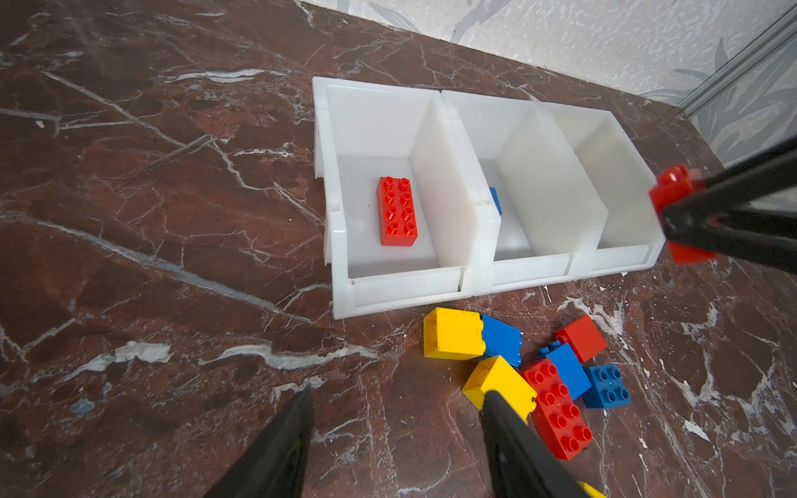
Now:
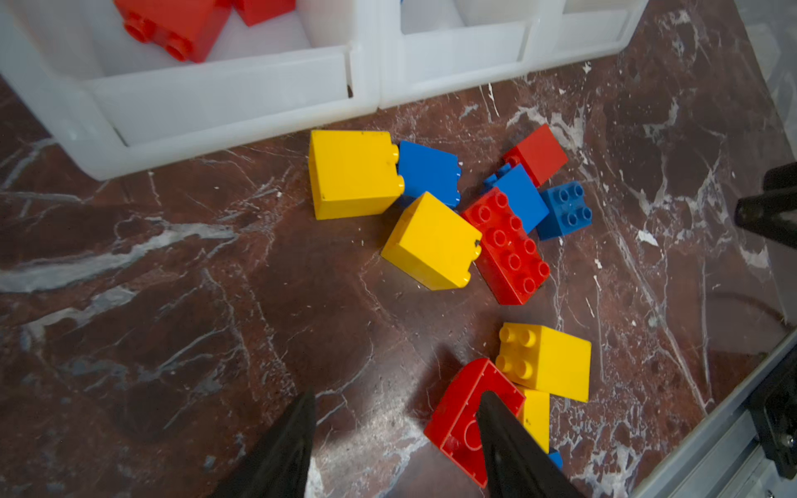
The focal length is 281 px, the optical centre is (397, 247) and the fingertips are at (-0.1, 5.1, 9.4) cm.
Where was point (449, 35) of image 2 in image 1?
[520, 261]
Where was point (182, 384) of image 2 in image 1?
[334, 451]
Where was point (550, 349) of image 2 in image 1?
out of view
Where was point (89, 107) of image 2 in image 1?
[351, 290]
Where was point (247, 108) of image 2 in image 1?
[407, 294]
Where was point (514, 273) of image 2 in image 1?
[561, 431]
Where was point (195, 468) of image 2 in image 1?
out of view
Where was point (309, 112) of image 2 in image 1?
[436, 297]
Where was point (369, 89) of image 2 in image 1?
[470, 288]
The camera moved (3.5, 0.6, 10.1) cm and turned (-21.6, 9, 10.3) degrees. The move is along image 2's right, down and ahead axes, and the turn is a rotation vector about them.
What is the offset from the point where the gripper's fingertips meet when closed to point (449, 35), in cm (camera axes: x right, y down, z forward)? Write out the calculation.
Match in image 1: (520, 261)
Lens distortion: small, but non-square pixels can throw off triangulation
Estimated depth ~ 14.8 cm
Right of the camera ~ 2.8 cm
Down from the camera ~ -10.5 cm
Offset = (right, down, depth) - fingertips = (2.8, -10.5, 14.8) - (-0.1, 5.1, 9.4) = (2.9, -15.6, 5.4) cm
Between the fingers? no
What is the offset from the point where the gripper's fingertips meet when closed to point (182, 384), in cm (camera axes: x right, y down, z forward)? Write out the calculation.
Match in image 1: (334, 451)
Lens distortion: small
With the camera's turn undone = (334, 451) rotated by (21.6, -9, -10.3) degrees = (325, 333)
Disparity in x = 325 - 182 = 143 px
Pixels from centre = 325 - 397 = -72 px
Depth = (focal length * move right - pixels from centre * move ahead) / disparity = (281 * 3.5 - (-72) * 10.1) / 143 = (983.5 - (-727.2)) / 143 = 1710.7 / 143 = 12.0 cm
Right of the camera ~ -9.2 cm
Down from the camera ~ 5.5 cm
Offset = (right, down, depth) - fingertips = (-9.2, 5.5, 12.0) - (-0.1, 5.1, 9.4) = (-9.1, 0.4, 2.6) cm
Between the fingers? no
